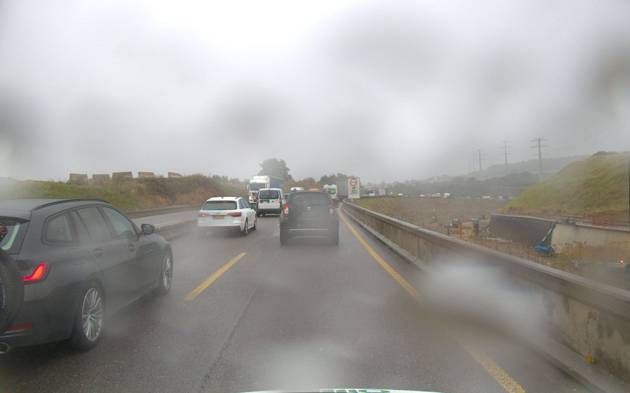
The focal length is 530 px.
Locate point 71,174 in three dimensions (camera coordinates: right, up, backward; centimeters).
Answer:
(-2718, 193, -5796)

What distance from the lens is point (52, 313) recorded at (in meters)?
4.38

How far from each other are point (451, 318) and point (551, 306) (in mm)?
1960

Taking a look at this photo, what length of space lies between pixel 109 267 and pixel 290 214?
32.6 ft

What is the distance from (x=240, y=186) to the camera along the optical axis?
50.2 ft

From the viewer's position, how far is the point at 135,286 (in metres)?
6.60

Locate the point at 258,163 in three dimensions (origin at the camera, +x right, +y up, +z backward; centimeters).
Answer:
(-177, 81, -1525)

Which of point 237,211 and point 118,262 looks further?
point 237,211

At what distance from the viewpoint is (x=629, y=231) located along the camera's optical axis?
2604 inches

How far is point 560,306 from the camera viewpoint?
189 inches

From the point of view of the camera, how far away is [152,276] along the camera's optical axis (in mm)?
7119

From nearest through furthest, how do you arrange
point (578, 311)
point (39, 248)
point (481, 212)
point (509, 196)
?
1. point (39, 248)
2. point (578, 311)
3. point (509, 196)
4. point (481, 212)

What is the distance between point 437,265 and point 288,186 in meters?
7.01

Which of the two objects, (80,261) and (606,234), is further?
(606,234)

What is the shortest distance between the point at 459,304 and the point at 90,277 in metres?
4.69

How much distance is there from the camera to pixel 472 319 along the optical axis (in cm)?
687

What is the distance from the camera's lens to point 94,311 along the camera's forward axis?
4973 mm

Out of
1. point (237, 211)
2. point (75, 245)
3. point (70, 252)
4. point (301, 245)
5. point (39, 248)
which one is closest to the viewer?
point (39, 248)

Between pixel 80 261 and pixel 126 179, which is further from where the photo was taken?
pixel 126 179

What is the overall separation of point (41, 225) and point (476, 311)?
17.0ft

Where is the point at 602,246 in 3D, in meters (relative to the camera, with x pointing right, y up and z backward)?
(39.07, -6.98, -73.17)

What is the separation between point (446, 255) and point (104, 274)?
5.41 m

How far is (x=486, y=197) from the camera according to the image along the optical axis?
7116mm
